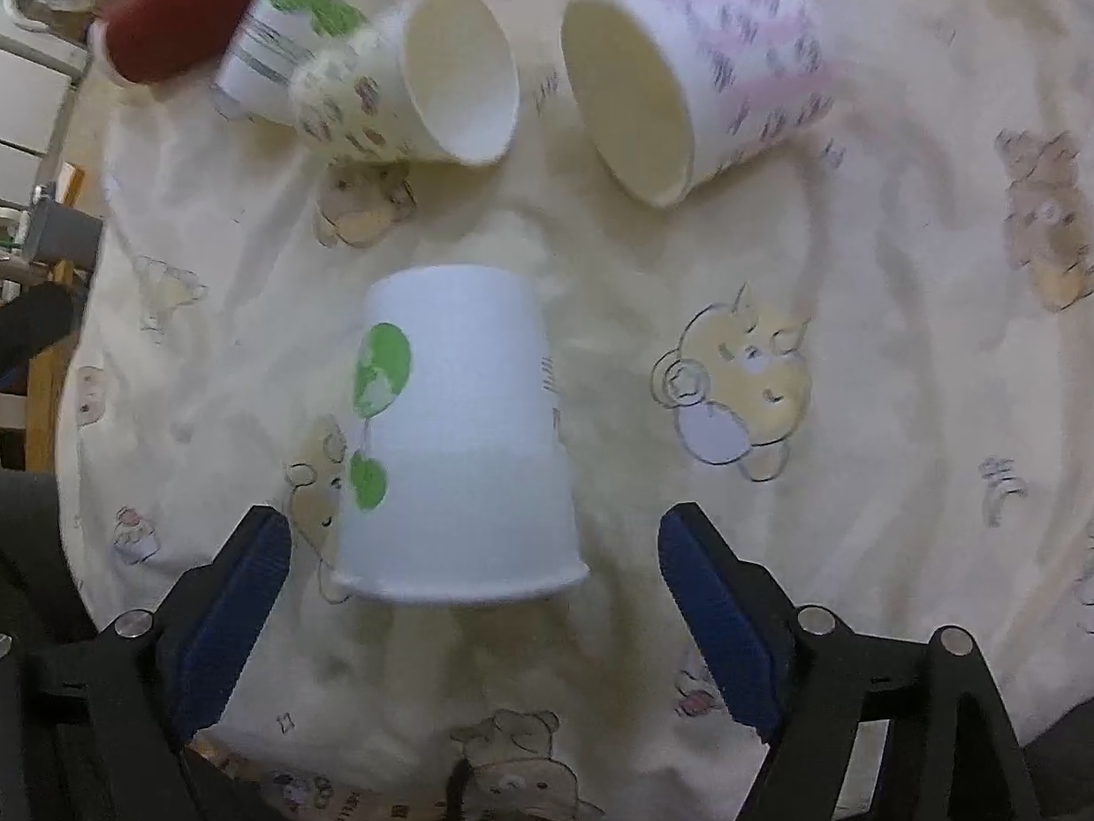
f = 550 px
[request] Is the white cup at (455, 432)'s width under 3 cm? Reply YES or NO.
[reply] NO.
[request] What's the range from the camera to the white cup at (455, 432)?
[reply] 12.3 cm.
